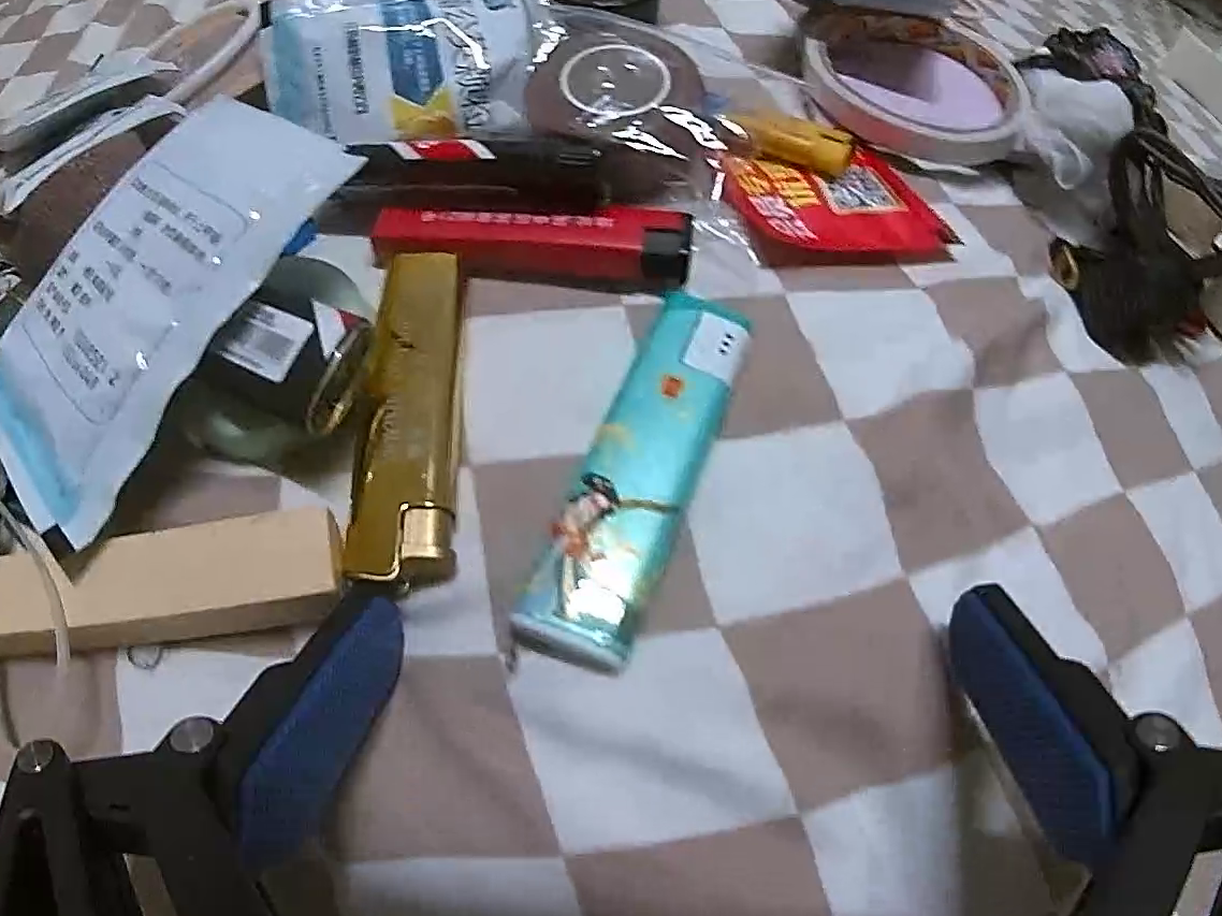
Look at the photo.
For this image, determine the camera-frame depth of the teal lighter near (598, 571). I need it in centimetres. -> roughly 11.1 cm
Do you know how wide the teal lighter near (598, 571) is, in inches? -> roughly 0.8 in
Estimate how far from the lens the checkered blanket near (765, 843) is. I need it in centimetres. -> roughly 9.1 cm
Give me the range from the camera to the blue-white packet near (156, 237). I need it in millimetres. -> roughly 103 mm
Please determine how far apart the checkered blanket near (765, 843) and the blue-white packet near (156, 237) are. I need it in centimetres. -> roughly 16.3 cm
